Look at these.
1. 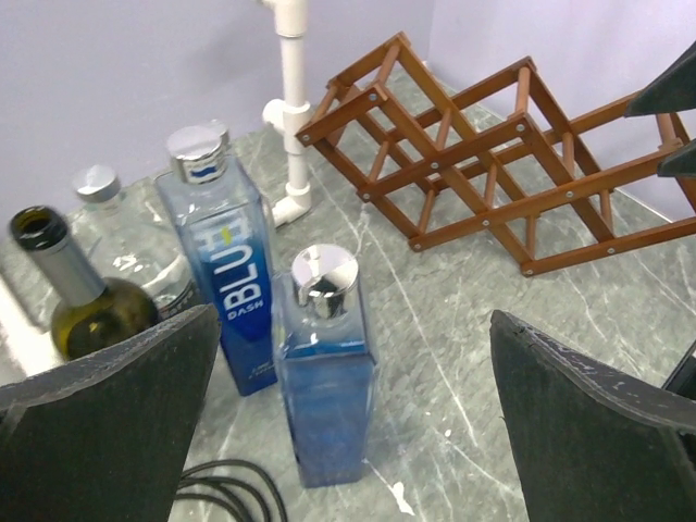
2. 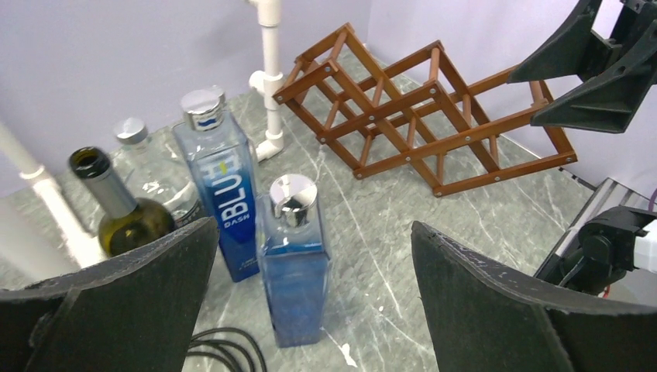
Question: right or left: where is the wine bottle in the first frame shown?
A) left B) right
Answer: A

